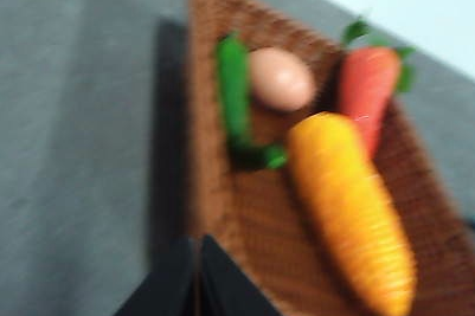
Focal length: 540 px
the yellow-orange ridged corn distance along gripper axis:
172 mm.
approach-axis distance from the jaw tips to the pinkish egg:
284 mm.
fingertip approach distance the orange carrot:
296 mm.
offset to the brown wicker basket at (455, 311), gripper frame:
Right 146 mm; down 138 mm; forward 145 mm.
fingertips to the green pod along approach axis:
248 mm.
